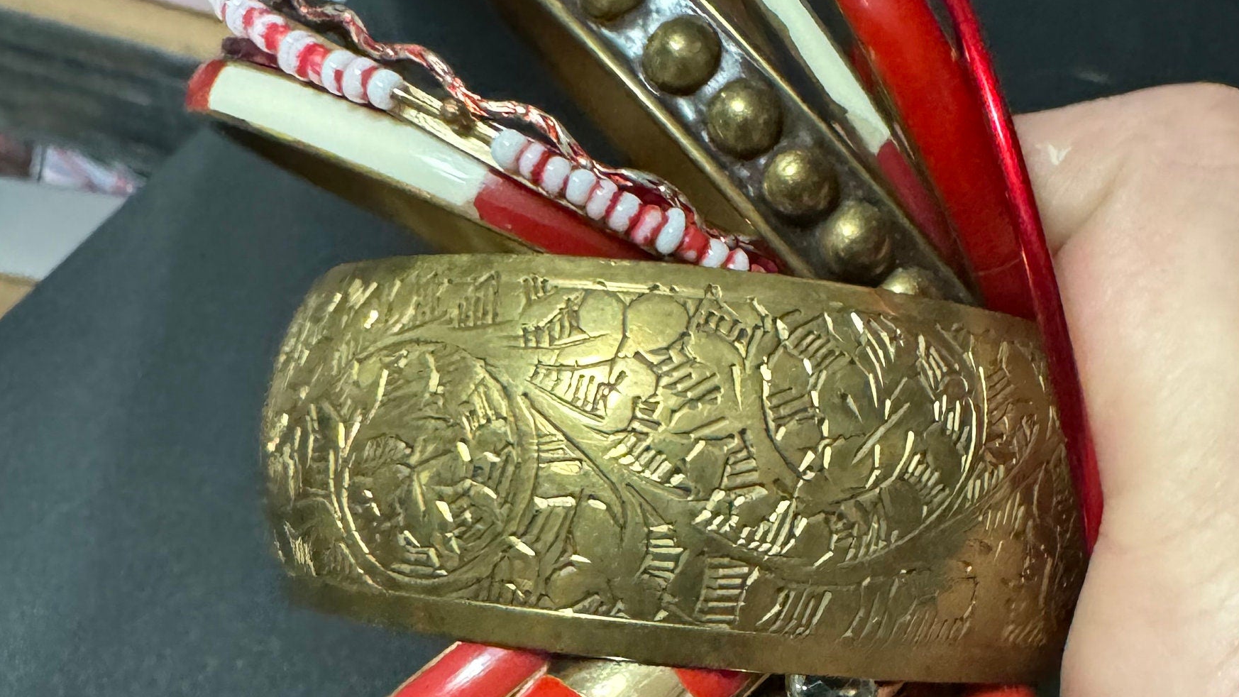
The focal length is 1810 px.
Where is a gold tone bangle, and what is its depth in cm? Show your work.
Position in the image: (673, 468)
Edge pixels: (265, 417), (1076, 519)
Span in pixels = sqrt((1076 - 265)**2 + (519 - 417)**2) = 817 px
Actual span ~ 6.5 cm
Distance from the camera = focal length * actual span / span in pixels = 1810 * 6.5 / 817 = 14.4 cm
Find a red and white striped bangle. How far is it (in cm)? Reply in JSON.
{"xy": [499, 134], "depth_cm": 15.2}
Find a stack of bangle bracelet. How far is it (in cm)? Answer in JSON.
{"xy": [661, 568], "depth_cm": 14.1}
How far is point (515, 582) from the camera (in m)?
0.143
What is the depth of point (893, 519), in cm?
14.4
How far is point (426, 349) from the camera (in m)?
0.145
